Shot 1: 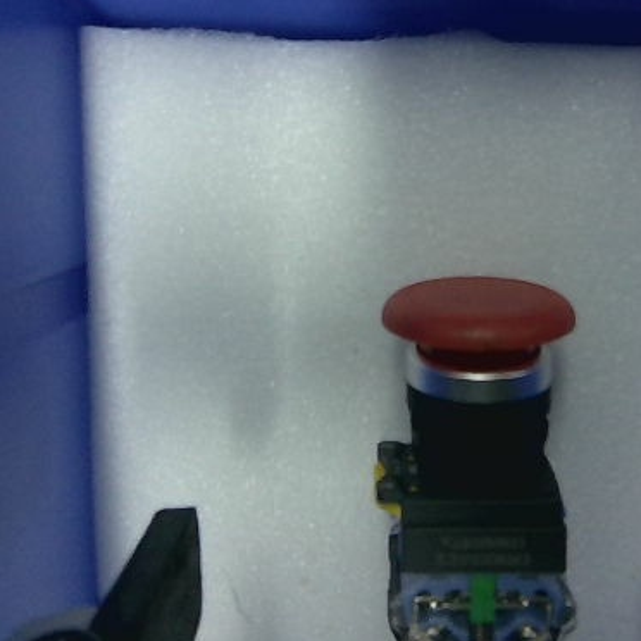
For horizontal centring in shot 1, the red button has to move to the left.
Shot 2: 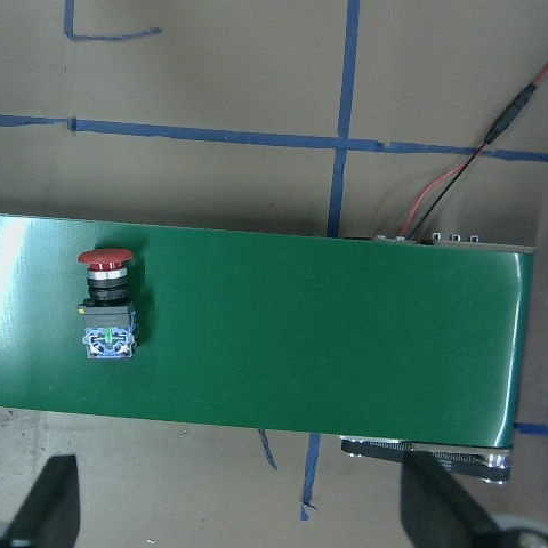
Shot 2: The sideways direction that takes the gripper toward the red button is left.
